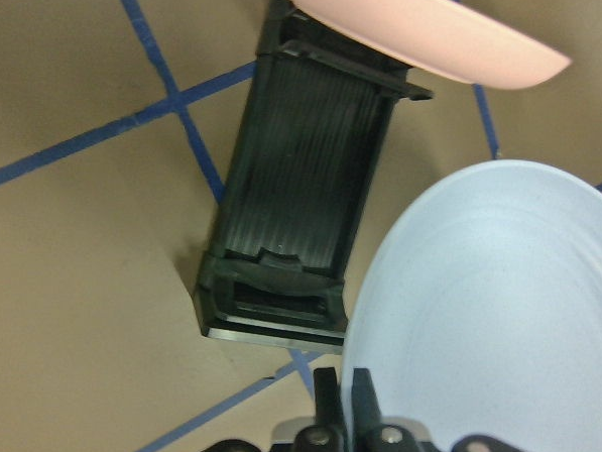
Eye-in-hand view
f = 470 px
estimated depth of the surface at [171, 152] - 36.8 centimetres
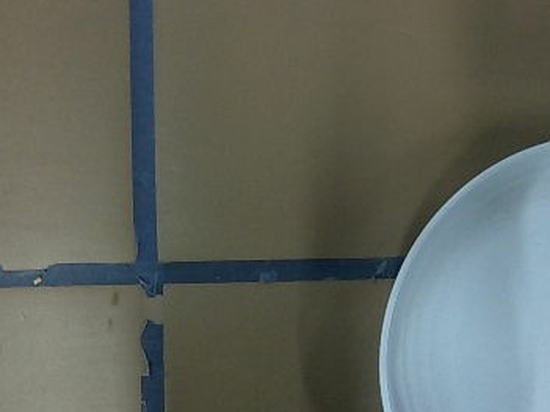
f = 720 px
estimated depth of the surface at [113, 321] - 33.3 centimetres
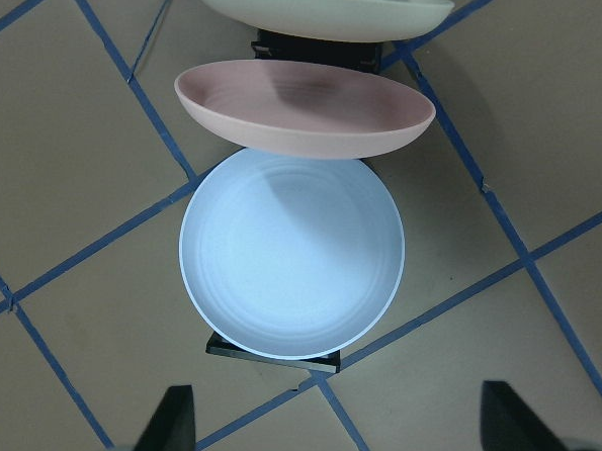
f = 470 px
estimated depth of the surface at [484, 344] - 46.4 centimetres
